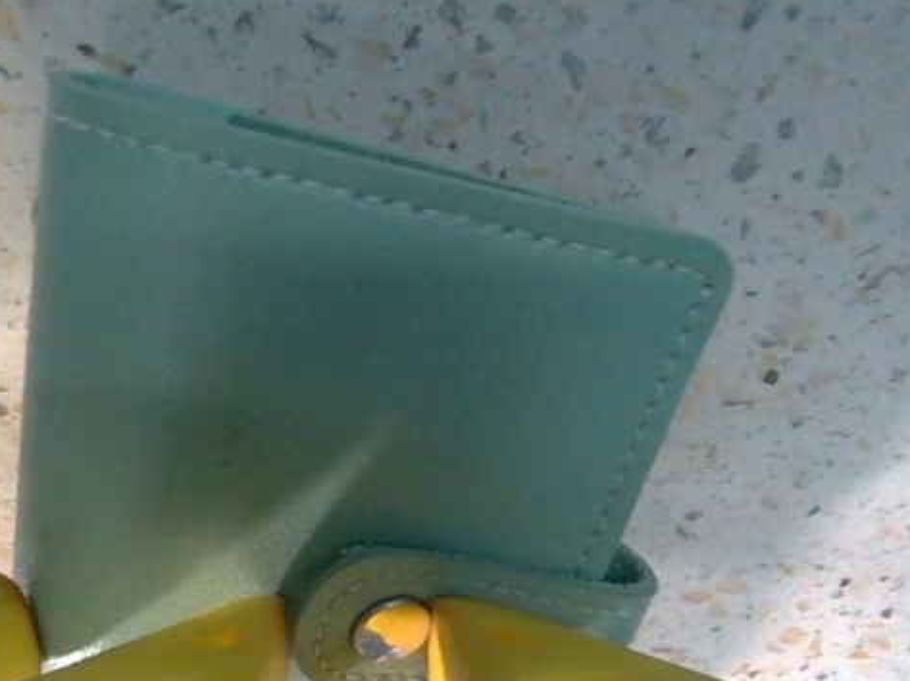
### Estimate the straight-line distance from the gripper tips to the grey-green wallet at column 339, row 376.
1.4 inches

